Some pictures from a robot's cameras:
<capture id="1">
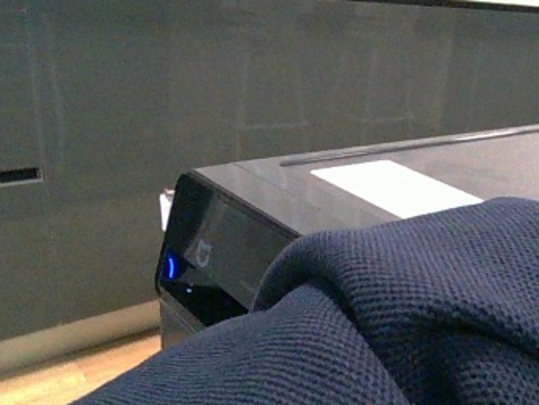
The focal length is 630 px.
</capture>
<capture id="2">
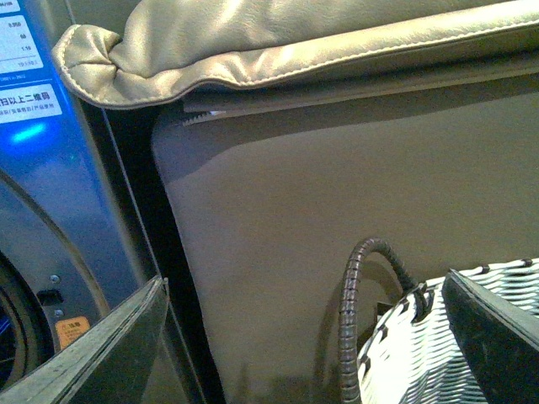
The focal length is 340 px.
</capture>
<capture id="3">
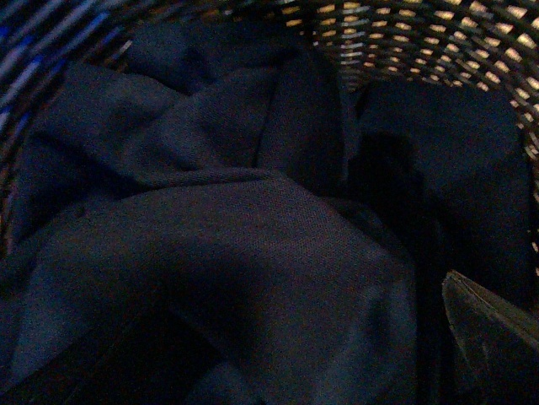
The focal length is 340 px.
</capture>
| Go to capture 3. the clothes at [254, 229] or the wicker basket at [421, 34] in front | The clothes |
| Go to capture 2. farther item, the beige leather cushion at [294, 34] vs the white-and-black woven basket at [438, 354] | The white-and-black woven basket |
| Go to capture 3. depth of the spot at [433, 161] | 6.9 inches |
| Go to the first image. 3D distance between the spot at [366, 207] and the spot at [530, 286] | 11.8 inches |
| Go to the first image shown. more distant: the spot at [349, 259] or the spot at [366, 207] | The spot at [366, 207] |
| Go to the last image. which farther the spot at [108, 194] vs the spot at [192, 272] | The spot at [108, 194] |
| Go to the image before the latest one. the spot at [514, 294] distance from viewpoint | 12.7 inches |
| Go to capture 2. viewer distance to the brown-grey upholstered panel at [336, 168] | 10.8 inches |
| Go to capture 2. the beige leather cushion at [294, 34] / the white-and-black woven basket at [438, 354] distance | 13.1 inches |
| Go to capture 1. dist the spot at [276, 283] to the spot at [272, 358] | 0.8 inches |
